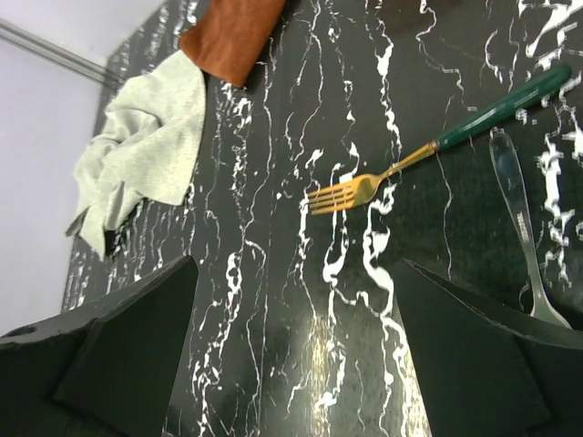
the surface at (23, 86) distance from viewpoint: 76 centimeters
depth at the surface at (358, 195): 29 centimeters
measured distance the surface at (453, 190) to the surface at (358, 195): 7 centimeters
